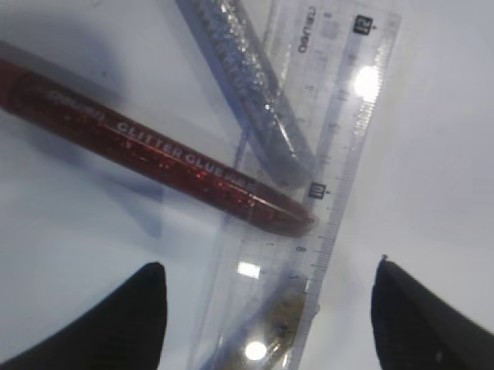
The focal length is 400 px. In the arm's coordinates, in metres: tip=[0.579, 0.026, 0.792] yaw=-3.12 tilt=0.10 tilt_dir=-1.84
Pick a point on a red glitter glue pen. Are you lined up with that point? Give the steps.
Red glitter glue pen: at (29, 96)
Where the gripper would land: (268, 258)
Error right in the image ~ -0.068 m
Error up in the image ~ 0.055 m
Image right, in the arm's axes = (cos(yaw), sin(yaw)) = (cos(-3.12), sin(-3.12)) = (-1.000, -0.022)
Image up, in the arm's axes = (-sin(yaw), cos(yaw)) = (0.022, -1.000)
Move = error right * image right + error up * image up = -0.068 * (-1.000, -0.022) + 0.055 * (0.022, -1.000) = (0.069, -0.054) m
New position = tip + move = (0.579, 0.026) + (0.069, -0.054) = (0.648, -0.028) m
Length of the move = sqrt(0.069**2 + (-0.054)**2) = 0.088 m
Lined up (within 0.02 m)? 0.088 >= 0.02, so no
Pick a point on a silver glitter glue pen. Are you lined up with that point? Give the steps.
Silver glitter glue pen: at (219, 25)
Where the gripper would land: (268, 258)
Error right in the image ~ -0.014 m
Error up in the image ~ 0.075 m
Image right, in the arm's axes = (cos(yaw), sin(yaw)) = (cos(-3.12), sin(-3.12)) = (-1.000, -0.022)
Image up, in the arm's axes = (-sin(yaw), cos(yaw)) = (0.022, -1.000)
Move = error right * image right + error up * image up = -0.014 * (-1.000, -0.022) + 0.075 * (0.022, -1.000) = (0.016, -0.075) m
New position = tip + move = (0.579, 0.026) + (0.016, -0.075) = (0.595, -0.049) m
Length of the move = sqrt(0.016**2 + (-0.075)**2) = 0.077 m
Lined up (within 0.02 m)? 0.077 >= 0.02, so no
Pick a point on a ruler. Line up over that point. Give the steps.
Ruler: at (329, 57)
Where the gripper would land: (268, 258)
Error right in the image ~ 0.019 m
Error up in the image ~ 0.068 m
Image right, in the arm's axes = (cos(yaw), sin(yaw)) = (cos(-3.12), sin(-3.12)) = (-1.000, -0.022)
Image up, in the arm's axes = (-sin(yaw), cos(yaw)) = (0.022, -1.000)
Move = error right * image right + error up * image up = 0.019 * (-1.000, -0.022) + 0.068 * (0.022, -1.000) = (-0.018, -0.068) m
New position = tip + move = (0.579, 0.026) + (-0.018, -0.068) = (0.561, -0.042) m
Length of the move = sqrt((-0.018)**2 + (-0.068)**2) = 0.070 m
Lined up before the move (within 0.02 m)? 0.070 >= 0.02, so no
